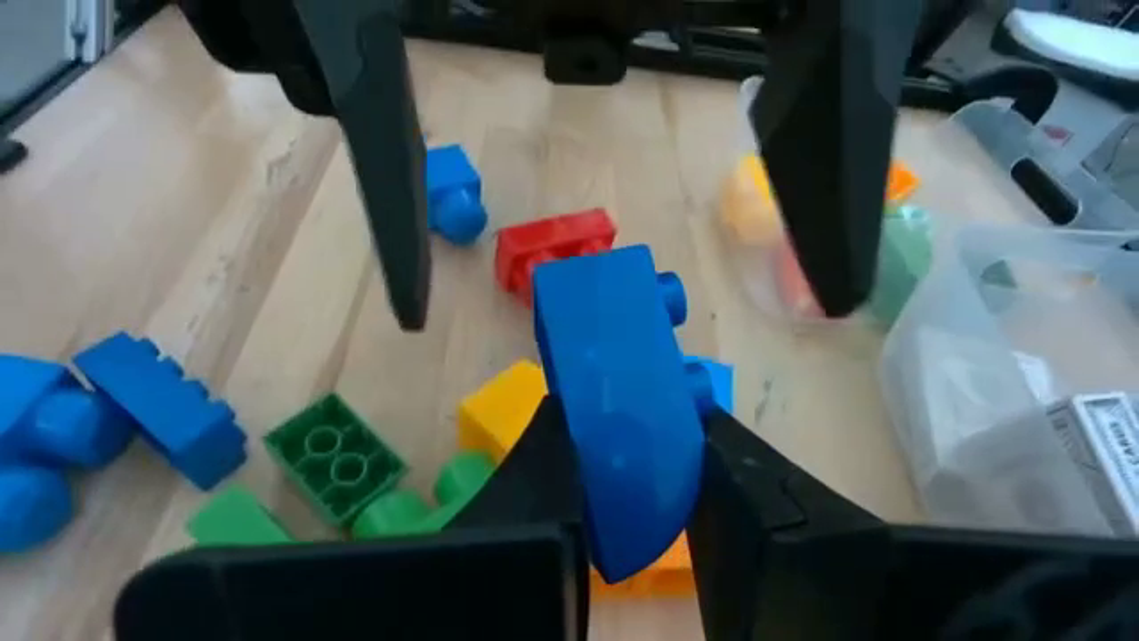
If the camera may only move in a straight line, which of the blue brick at (613,401) or the red brick at (556,241) is the longer trip to bump? the red brick
If the aim is to nudge the yellow brick at (502,408) so it ends up further from the green brick at (330,444), should the gripper contact the yellow brick at (502,408) on its left or right side from the camera's perspective? left
Splitting the picture with one vertical line so the blue brick at (613,401) and the green brick at (330,444) land on different sides, which side gets the green brick at (330,444): left or right? left
